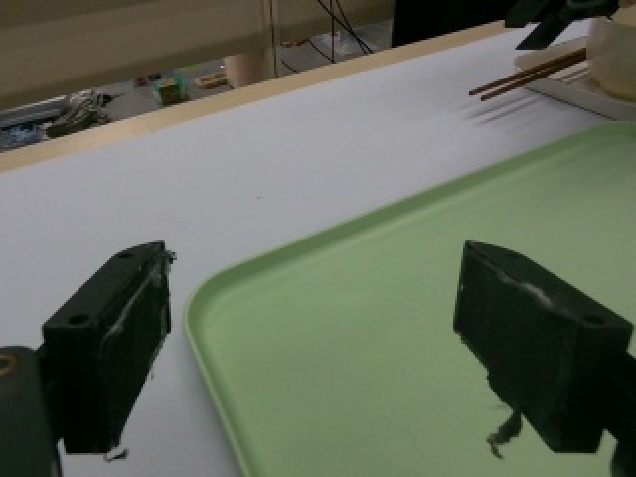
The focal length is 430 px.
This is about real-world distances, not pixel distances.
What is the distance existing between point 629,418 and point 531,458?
5.24 inches

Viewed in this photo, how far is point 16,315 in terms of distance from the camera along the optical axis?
0.235 m

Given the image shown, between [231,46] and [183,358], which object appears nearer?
[183,358]

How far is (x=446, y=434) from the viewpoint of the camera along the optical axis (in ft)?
0.610

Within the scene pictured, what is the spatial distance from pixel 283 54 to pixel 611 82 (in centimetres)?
206.6

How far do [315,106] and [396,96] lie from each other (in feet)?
0.275

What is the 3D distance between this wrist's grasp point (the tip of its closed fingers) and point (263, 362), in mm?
115

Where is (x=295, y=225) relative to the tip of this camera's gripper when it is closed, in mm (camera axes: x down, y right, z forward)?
(-16, -16, 180)

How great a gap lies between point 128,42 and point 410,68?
4.346 feet

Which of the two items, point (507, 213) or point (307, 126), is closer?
point (507, 213)

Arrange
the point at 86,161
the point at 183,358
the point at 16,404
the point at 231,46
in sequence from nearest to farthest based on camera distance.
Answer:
the point at 16,404 → the point at 183,358 → the point at 86,161 → the point at 231,46

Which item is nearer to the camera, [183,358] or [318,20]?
[183,358]

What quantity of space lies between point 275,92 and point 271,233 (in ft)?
0.951

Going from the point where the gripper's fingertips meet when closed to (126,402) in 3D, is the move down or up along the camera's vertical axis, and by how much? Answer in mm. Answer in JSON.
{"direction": "down", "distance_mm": 22}

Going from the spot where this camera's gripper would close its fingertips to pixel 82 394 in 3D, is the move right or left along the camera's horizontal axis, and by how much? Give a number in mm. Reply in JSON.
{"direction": "left", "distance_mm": 37}

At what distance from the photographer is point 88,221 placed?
300 millimetres

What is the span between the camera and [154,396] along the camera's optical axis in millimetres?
199

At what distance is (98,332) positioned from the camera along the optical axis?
6.5 cm

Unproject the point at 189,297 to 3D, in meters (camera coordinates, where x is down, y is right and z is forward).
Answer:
(0.032, -0.070, 0.229)

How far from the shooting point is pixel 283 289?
248 millimetres

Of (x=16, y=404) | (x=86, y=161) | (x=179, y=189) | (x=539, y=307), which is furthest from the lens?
(x=86, y=161)

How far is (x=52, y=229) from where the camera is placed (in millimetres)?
294

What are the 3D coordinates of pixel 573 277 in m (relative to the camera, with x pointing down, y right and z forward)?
(0.022, 0.142, 0.253)

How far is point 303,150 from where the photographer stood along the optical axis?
37.1 cm

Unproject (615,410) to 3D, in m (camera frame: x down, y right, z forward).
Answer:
(0.027, 0.046, 0.070)

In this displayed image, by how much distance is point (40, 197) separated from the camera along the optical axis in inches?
12.82

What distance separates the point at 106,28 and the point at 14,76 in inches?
13.60
